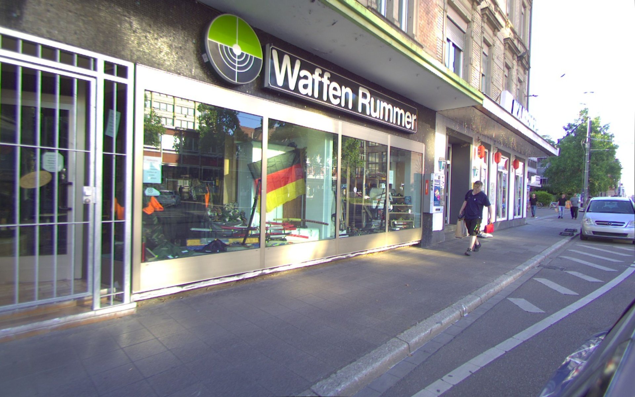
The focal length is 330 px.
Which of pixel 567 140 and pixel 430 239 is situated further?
pixel 567 140

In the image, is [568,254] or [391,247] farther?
[568,254]

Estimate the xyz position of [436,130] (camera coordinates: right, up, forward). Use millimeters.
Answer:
(3523, 1769, 9369)

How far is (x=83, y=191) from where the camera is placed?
334cm

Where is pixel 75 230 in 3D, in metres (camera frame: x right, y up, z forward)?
(-2.40, -0.35, 3.32)

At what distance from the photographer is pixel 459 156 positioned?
11.9 metres

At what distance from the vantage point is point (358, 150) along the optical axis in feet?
31.9

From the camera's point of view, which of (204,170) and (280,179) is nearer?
(280,179)

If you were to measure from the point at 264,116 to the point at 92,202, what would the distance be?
2.48 m

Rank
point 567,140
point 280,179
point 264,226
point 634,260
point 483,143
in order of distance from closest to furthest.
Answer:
point 264,226 → point 280,179 → point 634,260 → point 483,143 → point 567,140

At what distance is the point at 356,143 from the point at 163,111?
5869 mm

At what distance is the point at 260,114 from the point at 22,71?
106 inches

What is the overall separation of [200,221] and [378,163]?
19.7 feet

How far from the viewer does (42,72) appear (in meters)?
3.05

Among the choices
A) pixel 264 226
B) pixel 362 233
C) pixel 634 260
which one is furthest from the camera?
pixel 634 260

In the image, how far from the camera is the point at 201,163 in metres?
9.19

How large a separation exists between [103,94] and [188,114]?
6.59m

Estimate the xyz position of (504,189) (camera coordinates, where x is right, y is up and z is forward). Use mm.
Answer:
(8496, 216, 14584)

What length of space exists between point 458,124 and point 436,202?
3.38 m

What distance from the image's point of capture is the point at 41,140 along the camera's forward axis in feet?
10.0

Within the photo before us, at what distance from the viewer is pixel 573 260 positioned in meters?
7.82

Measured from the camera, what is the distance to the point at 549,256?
8414mm

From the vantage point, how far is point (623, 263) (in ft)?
24.7
